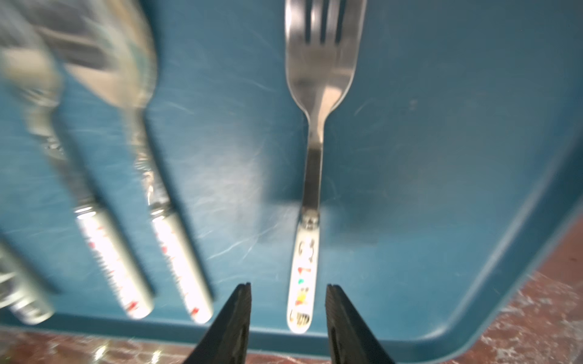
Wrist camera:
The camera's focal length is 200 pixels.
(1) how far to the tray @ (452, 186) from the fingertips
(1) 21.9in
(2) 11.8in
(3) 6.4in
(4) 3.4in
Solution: 4
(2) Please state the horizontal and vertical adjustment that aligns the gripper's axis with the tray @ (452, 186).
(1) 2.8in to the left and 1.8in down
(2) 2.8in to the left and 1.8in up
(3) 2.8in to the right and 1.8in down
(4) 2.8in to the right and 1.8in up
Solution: 4
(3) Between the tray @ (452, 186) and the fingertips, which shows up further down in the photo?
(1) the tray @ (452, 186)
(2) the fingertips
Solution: 2
